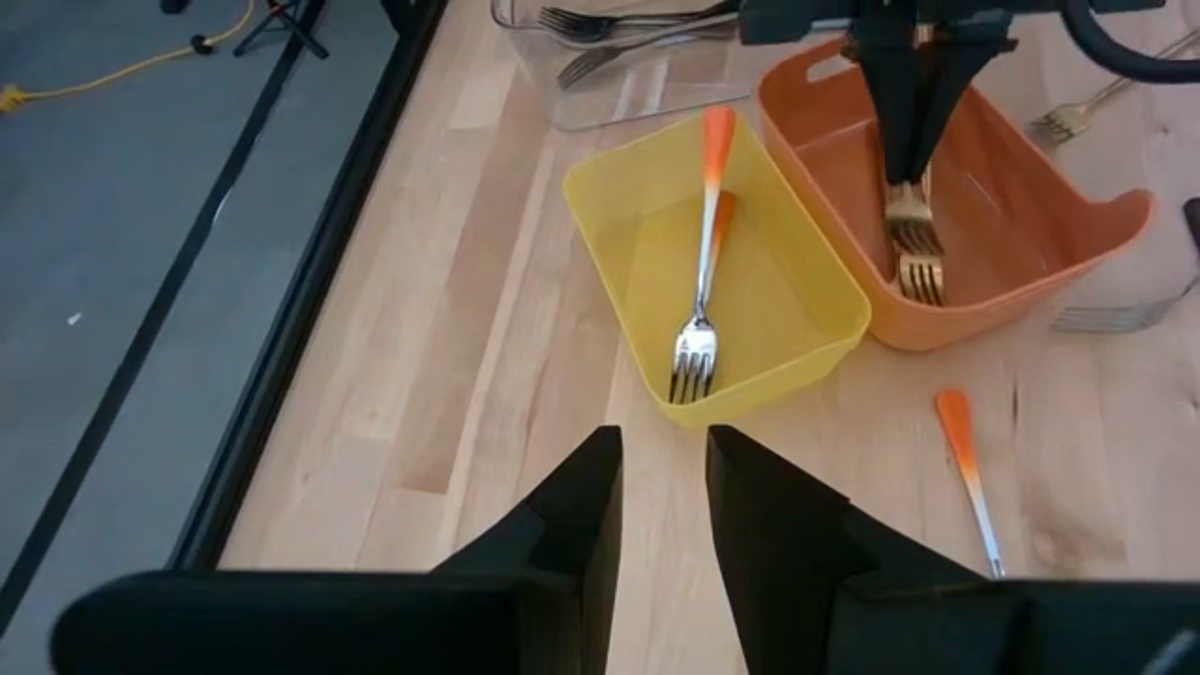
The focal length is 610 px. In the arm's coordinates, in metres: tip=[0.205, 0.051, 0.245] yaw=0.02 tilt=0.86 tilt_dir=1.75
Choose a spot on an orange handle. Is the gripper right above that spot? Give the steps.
Orange handle: pixel (704, 265)
Where the gripper would land: (709, 597)
Error right in the image: about 0.013 m
Error up in the image: about 0.189 m
Image right, in the arm's axes = (cos(yaw), sin(yaw)) = (cos(0.02), sin(0.02)) = (1.000, 0.020)
Image up, in the arm's axes = (-sin(yaw), cos(yaw)) = (-0.020, 1.000)
Move = error right * image right + error up * image up = 0.013 * (1.000, 0.020) + 0.189 * (-0.020, 1.000) = (0.009, 0.189) m
Target = tip + move = (0.205, 0.051) + (0.009, 0.189) = (0.214, 0.240) m
Distance to move = sqrt(0.009^2 + 0.189^2) = 0.189 m
Lined up (within 0.02 m)? 0.189 >= 0.02, so no
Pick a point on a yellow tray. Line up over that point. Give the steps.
Yellow tray: pixel (722, 310)
Where the gripper would land: (709, 597)
Error right in the image: about 0.023 m
Error up in the image: about 0.178 m
Image right, in the arm's axes = (cos(yaw), sin(yaw)) = (cos(0.02), sin(0.02)) = (1.000, 0.020)
Image up, in the arm's axes = (-sin(yaw), cos(yaw)) = (-0.020, 1.000)
Move = error right * image right + error up * image up = 0.023 * (1.000, 0.020) + 0.178 * (-0.020, 1.000) = (0.019, 0.178) m
Target = tip + move = (0.205, 0.051) + (0.019, 0.178) = (0.224, 0.229) m
Distance to move = sqrt(0.019^2 + 0.178^2) = 0.179 m
Lined up before the move (within 0.02 m)? 0.179 >= 0.02, so no
